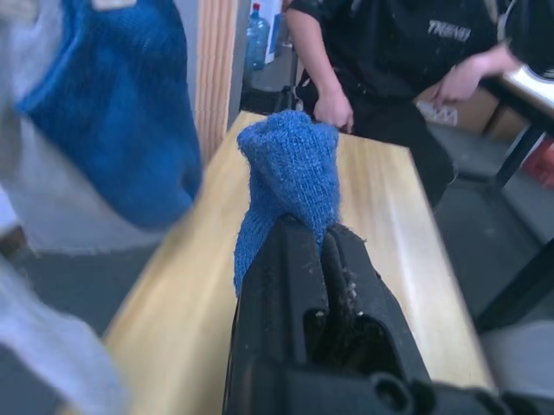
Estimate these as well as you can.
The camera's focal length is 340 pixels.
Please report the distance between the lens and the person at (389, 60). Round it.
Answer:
Depth: 89 cm.
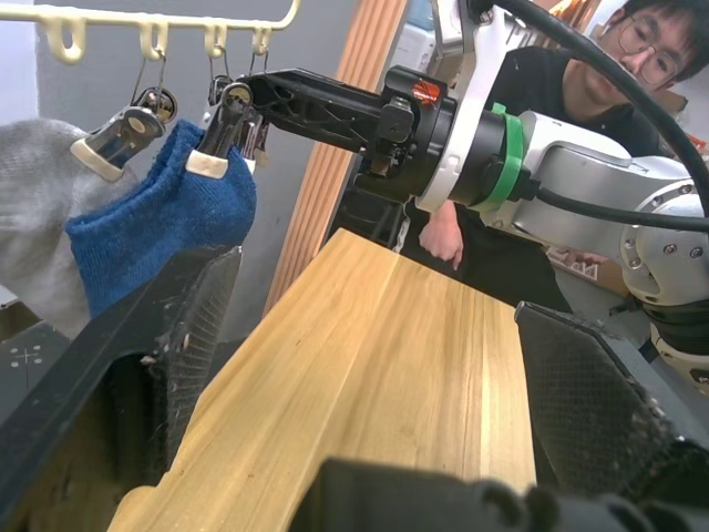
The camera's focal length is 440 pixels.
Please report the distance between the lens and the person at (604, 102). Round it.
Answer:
Depth: 82 cm.
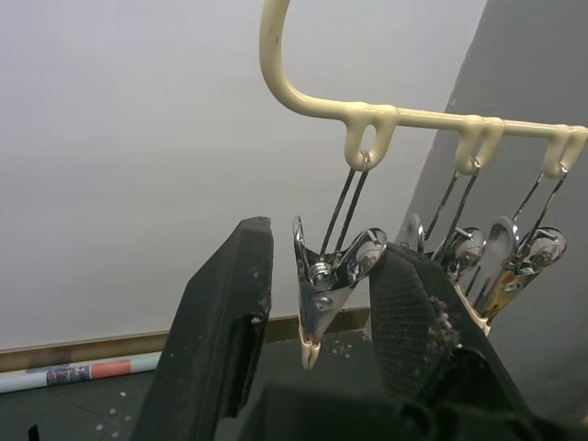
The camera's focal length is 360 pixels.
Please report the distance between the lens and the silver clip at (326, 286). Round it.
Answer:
Depth: 11 cm.
